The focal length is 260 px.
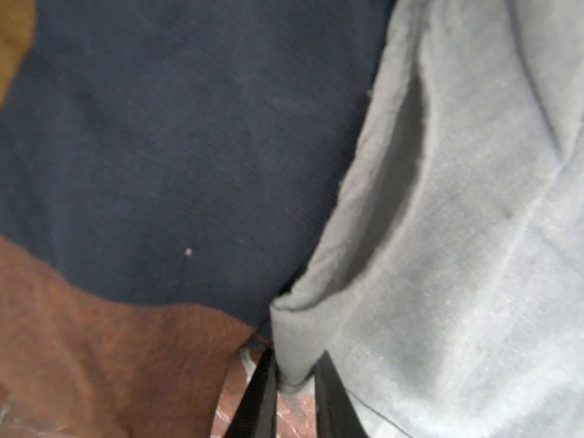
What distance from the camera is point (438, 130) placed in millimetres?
63

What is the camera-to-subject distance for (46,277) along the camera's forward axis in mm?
55

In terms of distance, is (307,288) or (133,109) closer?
(133,109)

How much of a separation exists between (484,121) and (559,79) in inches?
0.71

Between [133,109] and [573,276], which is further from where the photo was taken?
[573,276]

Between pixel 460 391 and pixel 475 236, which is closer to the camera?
pixel 475 236

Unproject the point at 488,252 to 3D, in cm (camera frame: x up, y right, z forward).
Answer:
(-0.9, 5.7, 7.5)

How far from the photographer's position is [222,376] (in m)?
0.079

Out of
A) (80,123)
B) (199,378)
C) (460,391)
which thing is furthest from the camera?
(460,391)

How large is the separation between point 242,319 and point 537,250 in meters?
0.094

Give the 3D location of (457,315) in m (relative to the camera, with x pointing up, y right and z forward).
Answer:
(-0.028, 0.053, 0.082)

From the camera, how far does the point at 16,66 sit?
0.049 metres

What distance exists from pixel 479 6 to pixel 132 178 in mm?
82

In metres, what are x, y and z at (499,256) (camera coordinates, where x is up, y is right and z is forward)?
(-0.010, 0.061, 0.075)

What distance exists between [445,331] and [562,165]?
54mm

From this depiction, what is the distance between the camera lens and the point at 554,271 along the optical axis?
0.083 meters

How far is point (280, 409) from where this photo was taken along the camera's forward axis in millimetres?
106

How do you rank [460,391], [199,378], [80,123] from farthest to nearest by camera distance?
[460,391], [199,378], [80,123]

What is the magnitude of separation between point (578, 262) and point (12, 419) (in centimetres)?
21.4

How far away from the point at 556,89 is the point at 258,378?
10.5cm

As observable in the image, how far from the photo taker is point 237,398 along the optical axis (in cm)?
10.4

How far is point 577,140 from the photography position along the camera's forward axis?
0.068 metres

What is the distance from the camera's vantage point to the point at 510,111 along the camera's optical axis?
63mm
